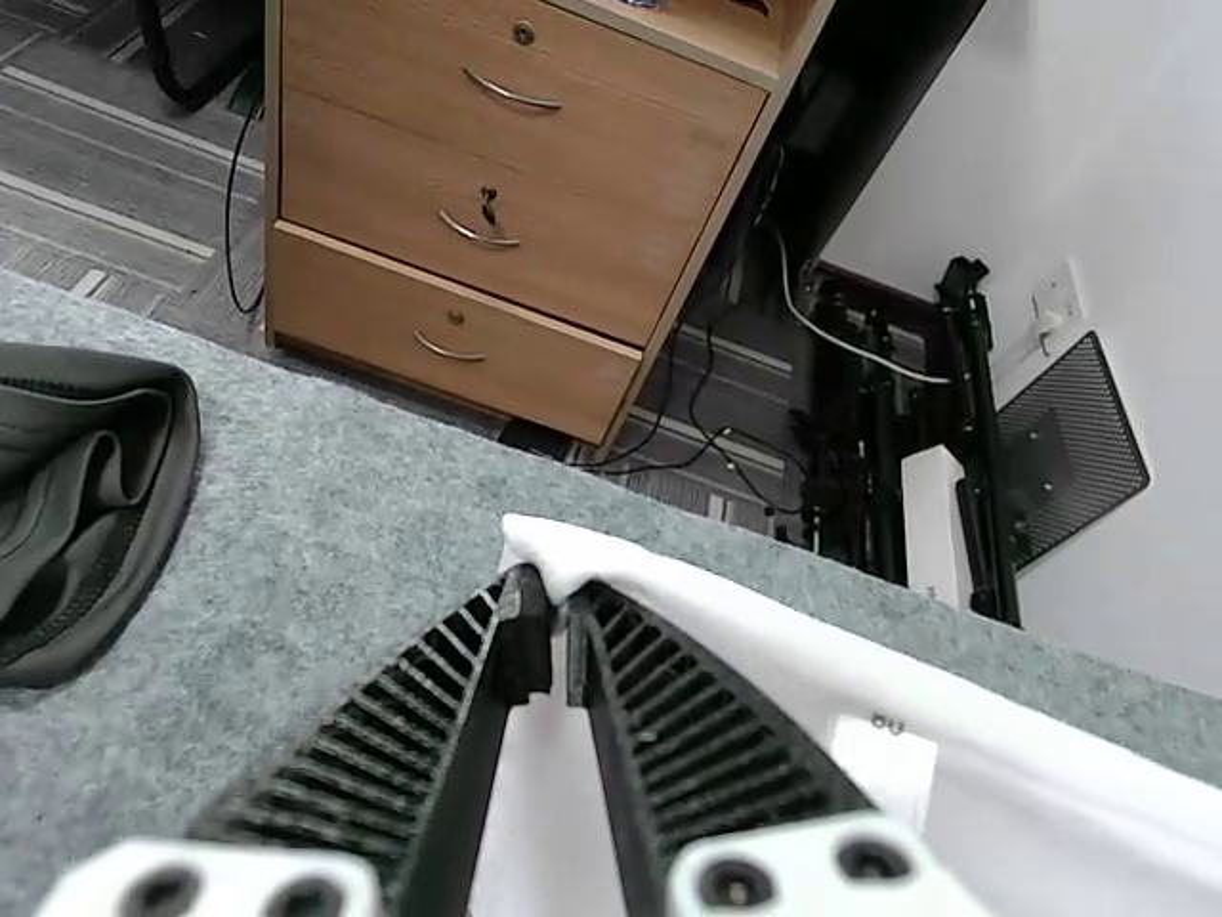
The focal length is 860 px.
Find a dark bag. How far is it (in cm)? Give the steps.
Pixel: (77, 497)
Edges: (100, 352), (100, 658)
Apparent size = 658 - 352 = 306 px
Real size ≈ 9.1 cm
Distance from the camera = focal length · real size / apparent size = 860 · 9.1 / 306 = 25.6 cm
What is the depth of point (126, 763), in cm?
23.3
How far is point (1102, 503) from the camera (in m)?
1.066
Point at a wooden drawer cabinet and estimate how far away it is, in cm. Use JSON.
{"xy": [478, 191], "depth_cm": 96.3}
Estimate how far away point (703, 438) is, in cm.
133.7
